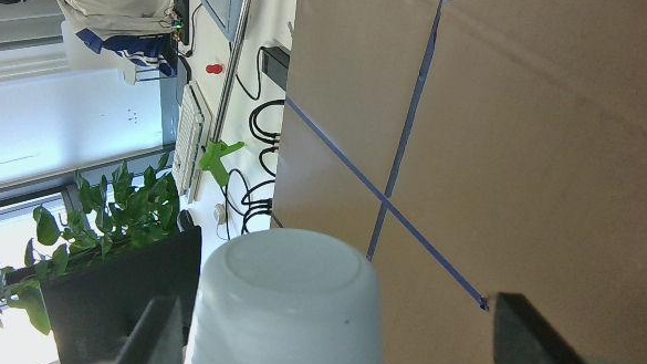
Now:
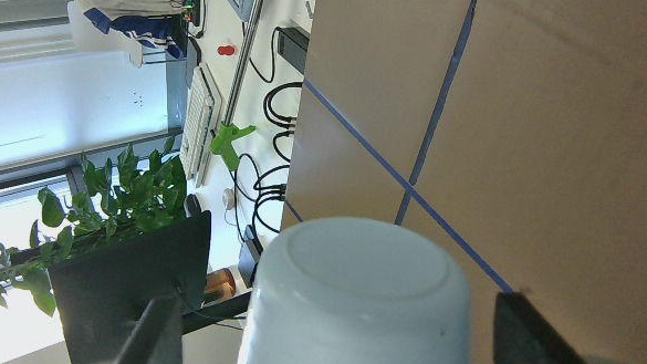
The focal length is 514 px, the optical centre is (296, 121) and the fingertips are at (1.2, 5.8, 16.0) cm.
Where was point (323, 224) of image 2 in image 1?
[263, 234]
